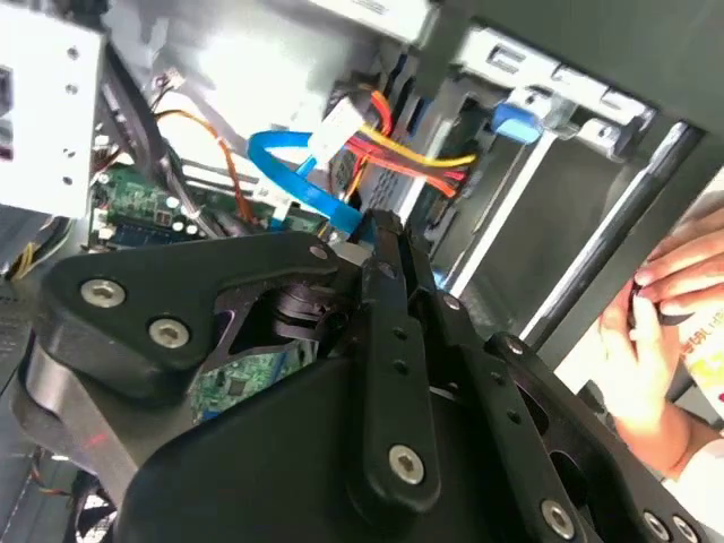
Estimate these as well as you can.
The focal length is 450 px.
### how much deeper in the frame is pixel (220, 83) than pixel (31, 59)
I'd say 15.8 cm.

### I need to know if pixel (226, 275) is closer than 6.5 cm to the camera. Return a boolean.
False

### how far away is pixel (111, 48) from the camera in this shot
Its depth is about 15.3 cm.

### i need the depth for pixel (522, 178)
That's 18.2 cm.

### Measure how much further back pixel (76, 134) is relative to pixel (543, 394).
My estimate is 3.1 cm.

